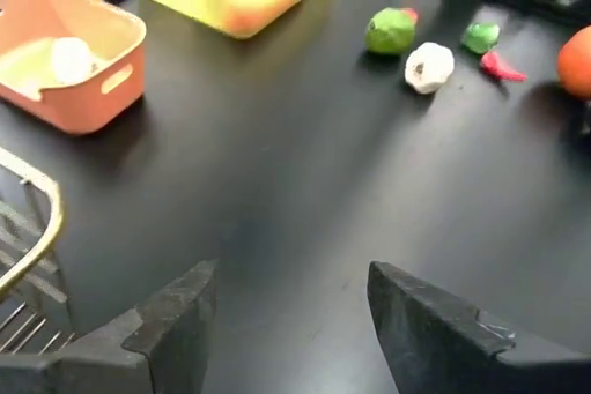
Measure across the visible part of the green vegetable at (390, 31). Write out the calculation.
True span ≈ 4.9 cm
Opposite edges: (367, 31), (414, 31)
Span in pixels = 414 - 367 = 47 px
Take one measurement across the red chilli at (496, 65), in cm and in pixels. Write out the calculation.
True span ≈ 4.6 cm
Opposite edges: (482, 55), (516, 81)
Span in pixels = sqrt((516 - 482)^2 + (81 - 55)^2) = 43 px
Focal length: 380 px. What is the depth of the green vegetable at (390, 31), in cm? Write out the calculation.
Distance = focal length * true span / span in pixels = 380 * 4.9 / 47 = 39.6 cm
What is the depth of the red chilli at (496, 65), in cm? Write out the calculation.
Distance = focal length * true span / span in pixels = 380 * 4.6 / 43 = 40.7 cm
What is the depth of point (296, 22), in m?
0.44
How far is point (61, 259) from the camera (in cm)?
25.0
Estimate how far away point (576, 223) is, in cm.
30.6
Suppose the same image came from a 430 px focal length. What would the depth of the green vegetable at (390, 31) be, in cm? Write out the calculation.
Distance = focal length * true span / span in pixels = 430 * 4.9 / 47 = 44.8 cm
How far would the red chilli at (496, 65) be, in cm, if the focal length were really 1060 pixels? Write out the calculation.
Distance = focal length * true span / span in pixels = 1060 * 4.6 / 43 = 113.4 cm
